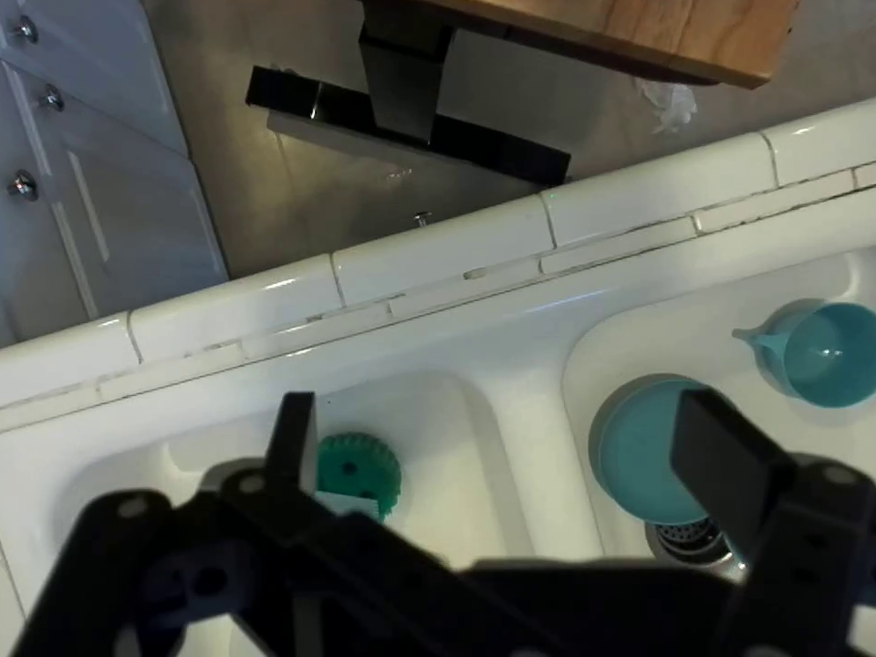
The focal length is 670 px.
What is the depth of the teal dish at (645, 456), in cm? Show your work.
Actual size: about 14.8 cm
Edges: (646, 375), (647, 521)
Size in the image = sqrt((647 - 646)^2 + (521 - 375)^2) = 146 px
Distance from the camera = focal length * actual size / size in the image = 670 * 14.8 / 146 = 67.9 cm
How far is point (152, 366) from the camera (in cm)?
49.6
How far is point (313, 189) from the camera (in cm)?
136.8
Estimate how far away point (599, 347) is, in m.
0.678
